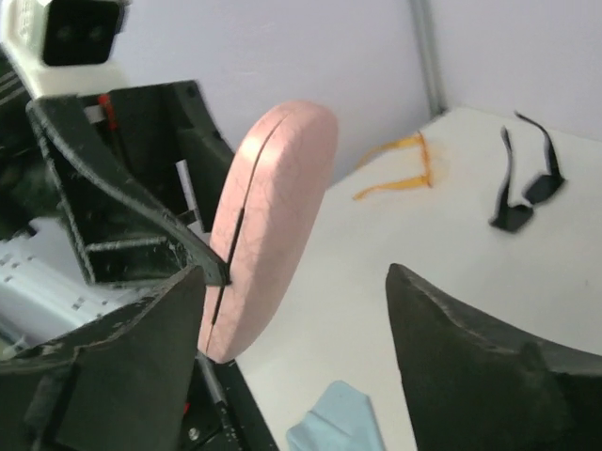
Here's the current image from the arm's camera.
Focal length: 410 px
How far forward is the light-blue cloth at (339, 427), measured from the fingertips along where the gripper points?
That'd be 3.1 cm.

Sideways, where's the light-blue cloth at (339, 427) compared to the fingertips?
From here, 4.8 cm right.

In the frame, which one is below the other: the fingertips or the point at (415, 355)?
The point at (415, 355) appears below the fingertips in the frame.

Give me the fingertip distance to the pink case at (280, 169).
4.1 cm from the fingertips.

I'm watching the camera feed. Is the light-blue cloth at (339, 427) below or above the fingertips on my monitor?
In the image, the light-blue cloth at (339, 427) is below the fingertips.

